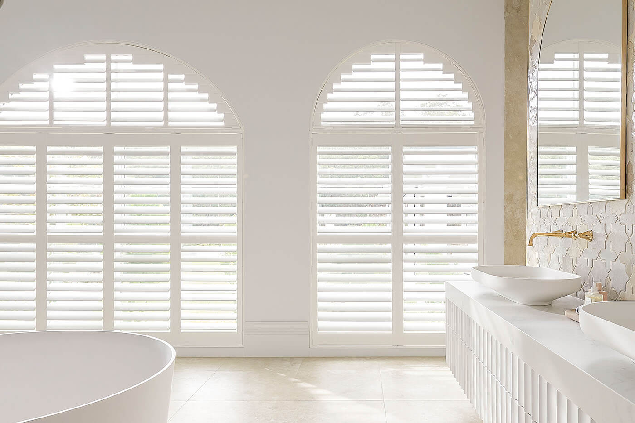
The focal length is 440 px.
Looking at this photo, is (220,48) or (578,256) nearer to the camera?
(578,256)

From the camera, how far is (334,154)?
3213 millimetres

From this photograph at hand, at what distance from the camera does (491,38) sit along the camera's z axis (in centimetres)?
321

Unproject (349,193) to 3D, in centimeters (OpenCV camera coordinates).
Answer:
(23, -13, 317)

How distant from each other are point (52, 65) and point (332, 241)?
2467 mm

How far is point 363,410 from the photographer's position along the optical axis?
7.88 feet

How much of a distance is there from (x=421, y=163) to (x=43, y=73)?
2.89 meters

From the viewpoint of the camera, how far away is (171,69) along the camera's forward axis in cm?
327

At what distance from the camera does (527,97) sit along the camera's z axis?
2.73 meters

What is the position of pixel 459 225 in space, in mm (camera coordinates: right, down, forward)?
(1045, 103, 3223)

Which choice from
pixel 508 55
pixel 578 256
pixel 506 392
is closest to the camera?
pixel 506 392

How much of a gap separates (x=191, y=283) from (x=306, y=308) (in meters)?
0.88

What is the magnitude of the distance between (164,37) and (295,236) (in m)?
1.77

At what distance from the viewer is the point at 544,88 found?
244cm

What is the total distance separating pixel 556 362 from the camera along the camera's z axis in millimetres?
1233

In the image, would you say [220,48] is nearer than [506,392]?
No

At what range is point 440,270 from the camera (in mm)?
3160

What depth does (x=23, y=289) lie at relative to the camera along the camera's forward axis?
325 centimetres

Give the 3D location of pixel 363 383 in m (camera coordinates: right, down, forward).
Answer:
(0.29, 1.08, 2.75)

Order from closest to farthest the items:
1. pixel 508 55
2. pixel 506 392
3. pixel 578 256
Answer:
pixel 506 392 < pixel 578 256 < pixel 508 55

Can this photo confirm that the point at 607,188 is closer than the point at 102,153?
Yes

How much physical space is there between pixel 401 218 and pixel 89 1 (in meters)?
2.83

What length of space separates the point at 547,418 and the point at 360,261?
1941 mm
